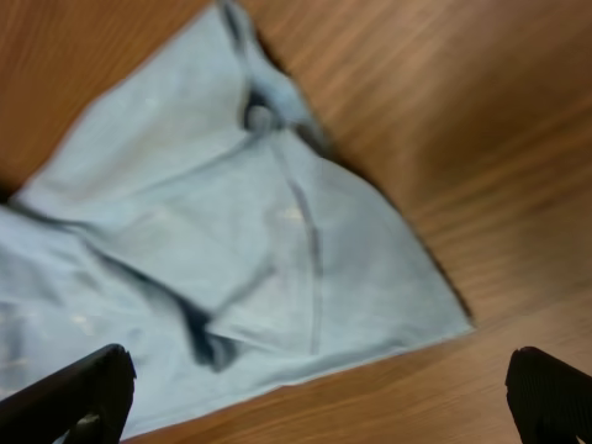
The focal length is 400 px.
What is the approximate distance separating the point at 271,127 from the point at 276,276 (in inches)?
3.20

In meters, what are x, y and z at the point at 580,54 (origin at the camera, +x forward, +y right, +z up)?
(0.149, 0.112, 0.066)

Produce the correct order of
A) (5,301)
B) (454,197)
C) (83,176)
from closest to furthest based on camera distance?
1. (454,197)
2. (83,176)
3. (5,301)

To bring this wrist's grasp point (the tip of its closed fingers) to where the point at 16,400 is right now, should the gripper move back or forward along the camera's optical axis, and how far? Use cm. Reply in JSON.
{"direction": "back", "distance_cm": 2.7}

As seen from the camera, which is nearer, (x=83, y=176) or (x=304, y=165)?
(x=304, y=165)

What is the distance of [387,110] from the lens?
0.18m

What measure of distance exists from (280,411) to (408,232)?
0.17 m

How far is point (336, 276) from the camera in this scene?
0.744 feet

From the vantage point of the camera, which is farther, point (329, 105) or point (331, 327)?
point (331, 327)

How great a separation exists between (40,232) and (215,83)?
6.73 inches

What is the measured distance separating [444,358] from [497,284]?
0.06 meters

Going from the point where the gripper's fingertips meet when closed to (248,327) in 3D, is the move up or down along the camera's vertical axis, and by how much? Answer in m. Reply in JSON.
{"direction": "down", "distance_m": 0.031}

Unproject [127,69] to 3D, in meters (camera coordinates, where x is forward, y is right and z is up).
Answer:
(0.230, -0.094, 0.086)

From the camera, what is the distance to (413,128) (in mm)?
183

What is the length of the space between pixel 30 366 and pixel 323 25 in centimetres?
40.5

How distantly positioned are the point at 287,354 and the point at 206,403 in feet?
0.33

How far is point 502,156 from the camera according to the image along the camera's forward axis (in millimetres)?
173

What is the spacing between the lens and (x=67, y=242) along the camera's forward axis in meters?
0.28

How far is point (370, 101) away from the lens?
186mm

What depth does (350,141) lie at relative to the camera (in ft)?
0.64

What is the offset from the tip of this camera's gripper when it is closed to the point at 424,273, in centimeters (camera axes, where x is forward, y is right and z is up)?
(11.1, 6.2, 0.8)

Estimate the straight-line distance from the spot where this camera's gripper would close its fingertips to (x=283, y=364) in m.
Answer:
0.18

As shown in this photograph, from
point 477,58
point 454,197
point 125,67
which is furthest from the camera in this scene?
point 125,67

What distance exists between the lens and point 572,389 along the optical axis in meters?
0.07

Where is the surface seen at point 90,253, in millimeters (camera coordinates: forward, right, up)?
(272, -135, -21)

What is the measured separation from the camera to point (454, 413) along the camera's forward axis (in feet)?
0.76

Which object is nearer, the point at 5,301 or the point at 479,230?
the point at 479,230
